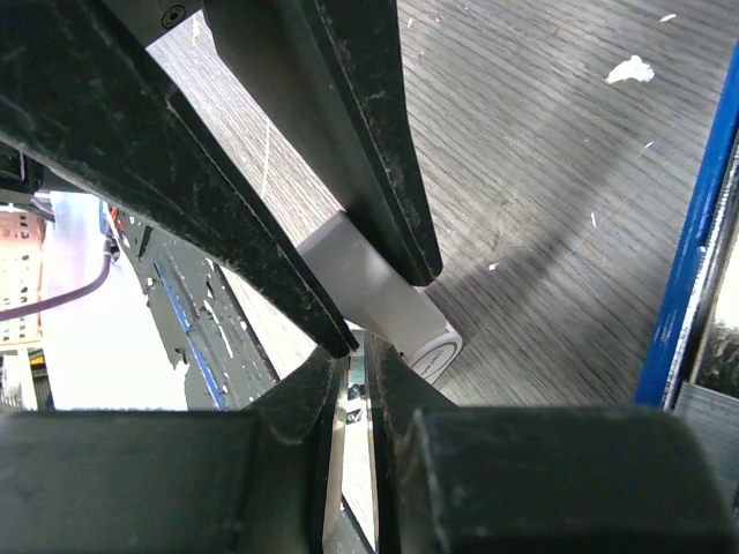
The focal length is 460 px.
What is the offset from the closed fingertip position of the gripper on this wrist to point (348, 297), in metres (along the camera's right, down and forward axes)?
(-0.001, -0.015, -0.050)

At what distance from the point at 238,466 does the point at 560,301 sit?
0.12 meters

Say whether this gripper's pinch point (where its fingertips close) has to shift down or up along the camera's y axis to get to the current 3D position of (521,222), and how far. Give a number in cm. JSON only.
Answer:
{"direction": "up", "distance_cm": 3.6}

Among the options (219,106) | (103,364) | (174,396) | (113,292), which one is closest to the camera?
(219,106)

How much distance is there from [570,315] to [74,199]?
61.7 cm

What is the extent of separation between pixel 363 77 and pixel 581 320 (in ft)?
0.31

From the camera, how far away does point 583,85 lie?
12.1 cm

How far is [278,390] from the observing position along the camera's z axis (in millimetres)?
90

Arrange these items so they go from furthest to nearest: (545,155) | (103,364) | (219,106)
(103,364), (219,106), (545,155)

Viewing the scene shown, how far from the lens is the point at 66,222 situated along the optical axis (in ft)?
1.98

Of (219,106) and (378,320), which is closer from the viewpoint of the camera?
(378,320)

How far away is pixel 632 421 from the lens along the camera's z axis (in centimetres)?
3.4

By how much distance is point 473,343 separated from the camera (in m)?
0.15

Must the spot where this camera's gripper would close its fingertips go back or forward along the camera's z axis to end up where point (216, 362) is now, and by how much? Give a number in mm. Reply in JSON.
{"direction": "forward", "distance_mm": 141}

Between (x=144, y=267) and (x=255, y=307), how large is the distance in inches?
6.75

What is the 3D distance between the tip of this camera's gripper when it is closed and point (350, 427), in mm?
66

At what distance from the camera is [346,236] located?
97mm

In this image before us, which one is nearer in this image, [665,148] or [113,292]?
[665,148]

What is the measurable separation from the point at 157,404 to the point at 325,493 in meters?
0.34

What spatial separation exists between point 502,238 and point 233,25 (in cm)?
9.5

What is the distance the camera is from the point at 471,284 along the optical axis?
0.494 feet

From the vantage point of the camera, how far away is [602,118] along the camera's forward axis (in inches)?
4.67

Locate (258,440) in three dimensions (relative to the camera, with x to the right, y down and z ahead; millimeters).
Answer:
(-9, 14, 39)

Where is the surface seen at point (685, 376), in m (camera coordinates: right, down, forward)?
(0.060, 0.018, 0.083)

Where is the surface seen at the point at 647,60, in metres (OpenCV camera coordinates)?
(0.070, -0.055, 0.111)

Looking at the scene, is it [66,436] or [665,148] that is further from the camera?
[665,148]

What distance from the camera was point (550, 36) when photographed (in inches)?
5.02
